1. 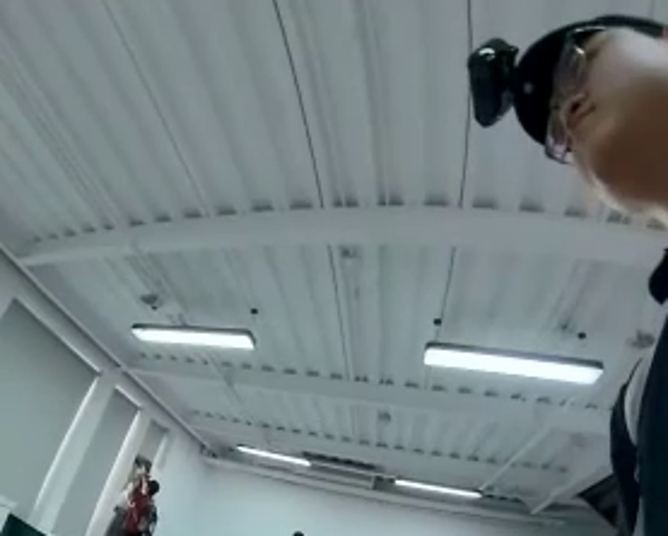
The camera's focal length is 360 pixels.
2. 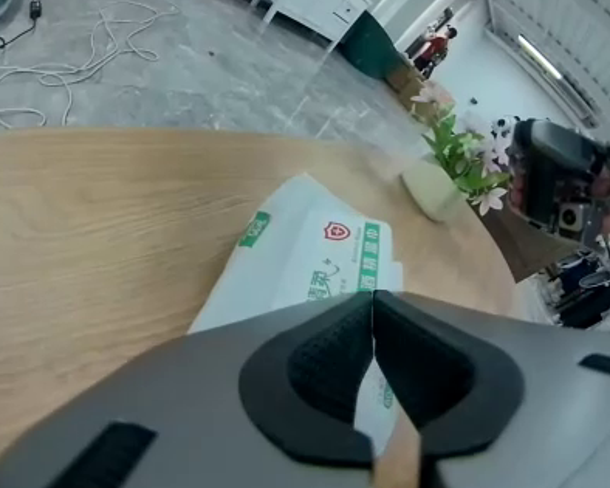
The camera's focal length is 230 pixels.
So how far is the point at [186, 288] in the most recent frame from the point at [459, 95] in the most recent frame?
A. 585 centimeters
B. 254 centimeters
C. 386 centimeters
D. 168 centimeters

A. 585 centimeters

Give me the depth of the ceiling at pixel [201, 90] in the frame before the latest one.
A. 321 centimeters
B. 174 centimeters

B. 174 centimeters

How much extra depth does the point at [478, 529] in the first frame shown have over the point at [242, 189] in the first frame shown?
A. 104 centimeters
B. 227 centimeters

B. 227 centimeters

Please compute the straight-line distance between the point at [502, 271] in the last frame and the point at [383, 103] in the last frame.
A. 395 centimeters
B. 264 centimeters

B. 264 centimeters

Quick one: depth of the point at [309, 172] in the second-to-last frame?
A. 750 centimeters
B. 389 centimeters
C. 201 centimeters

C. 201 centimeters

